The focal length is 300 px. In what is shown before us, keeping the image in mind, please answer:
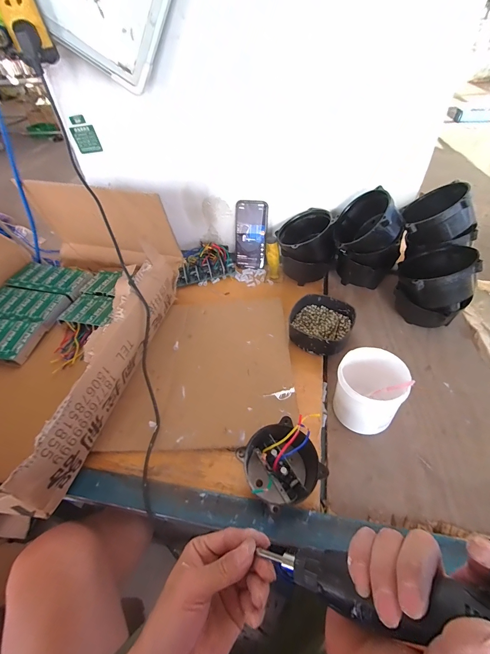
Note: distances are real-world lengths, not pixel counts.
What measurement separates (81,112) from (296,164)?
500 mm

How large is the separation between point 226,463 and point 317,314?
344 mm

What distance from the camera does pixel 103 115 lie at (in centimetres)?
66.0

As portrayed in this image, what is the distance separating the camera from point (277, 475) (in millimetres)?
398

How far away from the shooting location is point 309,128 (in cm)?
67.4

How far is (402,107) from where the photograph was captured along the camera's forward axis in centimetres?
61.6

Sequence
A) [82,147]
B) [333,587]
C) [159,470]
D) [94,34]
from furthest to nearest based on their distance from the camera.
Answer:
[82,147] → [94,34] → [159,470] → [333,587]

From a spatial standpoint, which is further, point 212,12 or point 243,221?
point 243,221

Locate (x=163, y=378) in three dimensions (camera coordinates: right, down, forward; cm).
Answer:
(-15.3, 9.7, 55.6)

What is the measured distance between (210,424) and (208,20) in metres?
0.71

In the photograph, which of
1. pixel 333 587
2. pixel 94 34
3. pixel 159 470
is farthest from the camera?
pixel 94 34

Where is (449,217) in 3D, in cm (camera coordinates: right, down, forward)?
(38.7, -20.6, 56.3)

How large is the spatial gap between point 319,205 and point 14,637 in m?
0.87

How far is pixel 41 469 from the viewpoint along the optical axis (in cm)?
37.1

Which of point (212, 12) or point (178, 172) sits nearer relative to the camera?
point (212, 12)

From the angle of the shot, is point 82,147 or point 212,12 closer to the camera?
point 212,12

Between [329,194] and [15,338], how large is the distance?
28.94 inches

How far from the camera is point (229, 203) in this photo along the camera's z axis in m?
0.76

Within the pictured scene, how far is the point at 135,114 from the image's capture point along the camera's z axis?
2.109ft

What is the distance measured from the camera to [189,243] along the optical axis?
84.3cm

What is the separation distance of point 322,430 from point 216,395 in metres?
0.18

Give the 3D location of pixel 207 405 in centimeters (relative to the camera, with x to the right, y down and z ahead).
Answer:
(-6.4, 13.3, 50.9)

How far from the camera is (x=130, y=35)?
509 millimetres
